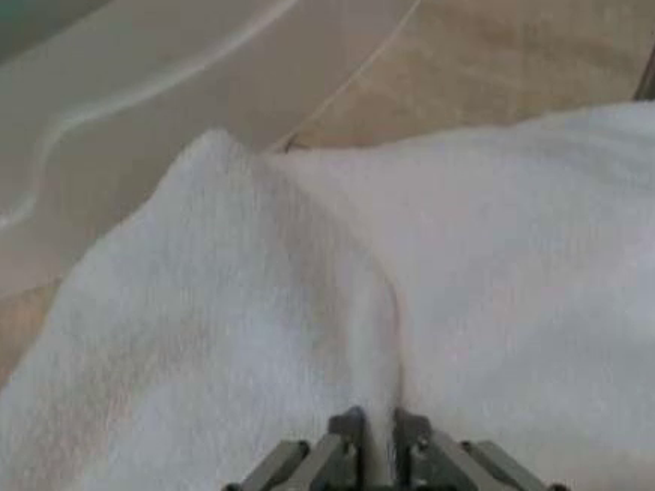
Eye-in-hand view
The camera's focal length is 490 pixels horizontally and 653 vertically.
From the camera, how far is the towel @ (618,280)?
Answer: 223 mm
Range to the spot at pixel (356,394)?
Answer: 216 mm
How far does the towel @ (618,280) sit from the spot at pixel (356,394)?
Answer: 130 mm
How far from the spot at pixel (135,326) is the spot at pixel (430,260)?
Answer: 151 mm
